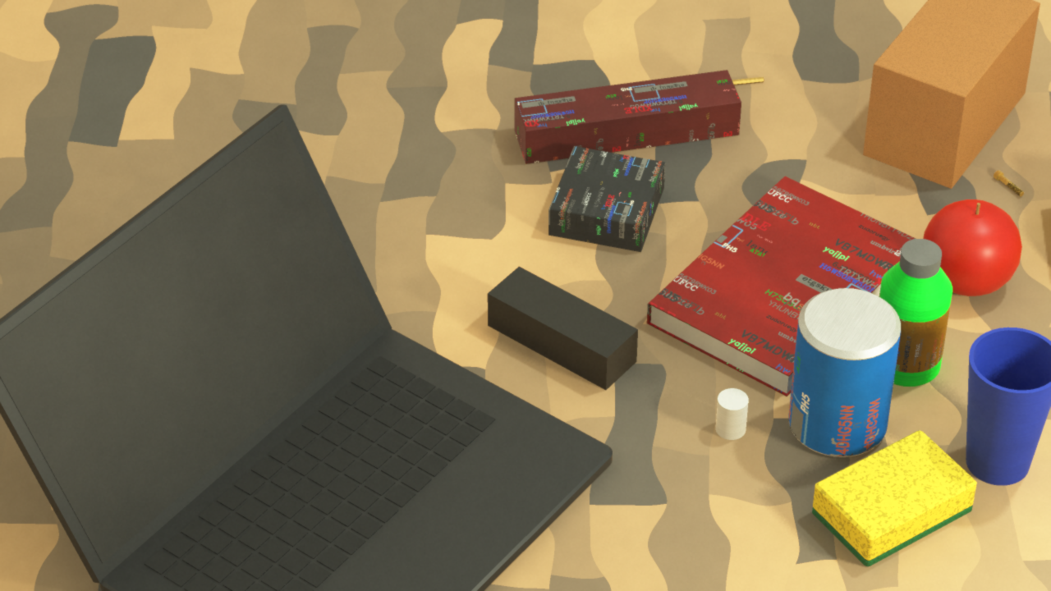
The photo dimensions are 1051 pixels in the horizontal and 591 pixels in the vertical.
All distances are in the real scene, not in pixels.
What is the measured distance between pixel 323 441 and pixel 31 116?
47.8cm

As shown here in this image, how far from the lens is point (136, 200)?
217.5cm

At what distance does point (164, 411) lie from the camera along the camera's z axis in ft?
6.223

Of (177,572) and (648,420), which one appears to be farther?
(648,420)

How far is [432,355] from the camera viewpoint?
2026 mm

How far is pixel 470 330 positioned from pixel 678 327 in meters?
0.162

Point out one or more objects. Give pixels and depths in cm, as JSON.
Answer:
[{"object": "bolt", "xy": [1007, 182], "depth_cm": 218.6}]

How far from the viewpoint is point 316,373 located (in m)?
1.997

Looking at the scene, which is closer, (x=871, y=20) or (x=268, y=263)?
(x=268, y=263)

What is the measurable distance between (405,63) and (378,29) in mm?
54

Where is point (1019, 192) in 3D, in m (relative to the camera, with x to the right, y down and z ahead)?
(0.406, -0.085, 2.177)

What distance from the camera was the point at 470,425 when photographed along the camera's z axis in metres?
1.973

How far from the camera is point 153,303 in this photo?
74.33 inches

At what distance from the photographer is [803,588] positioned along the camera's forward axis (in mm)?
1874

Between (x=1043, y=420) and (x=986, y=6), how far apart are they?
44.9 centimetres

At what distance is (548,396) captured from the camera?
201.1 centimetres

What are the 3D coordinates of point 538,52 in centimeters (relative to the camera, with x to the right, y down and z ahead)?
(1.1, -21.3, 232.0)

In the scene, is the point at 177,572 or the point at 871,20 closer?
the point at 177,572
